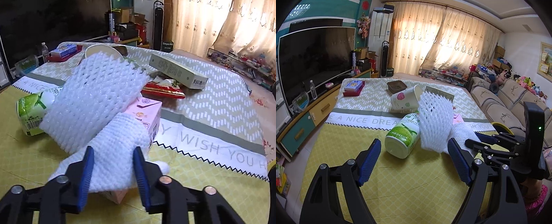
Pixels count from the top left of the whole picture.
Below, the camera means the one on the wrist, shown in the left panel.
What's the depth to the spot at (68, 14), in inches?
Close to 51.4 inches.
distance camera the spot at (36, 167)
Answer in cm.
It's 15.3 centimeters away.
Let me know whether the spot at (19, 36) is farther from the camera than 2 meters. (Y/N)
N
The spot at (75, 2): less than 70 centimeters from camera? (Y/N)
N
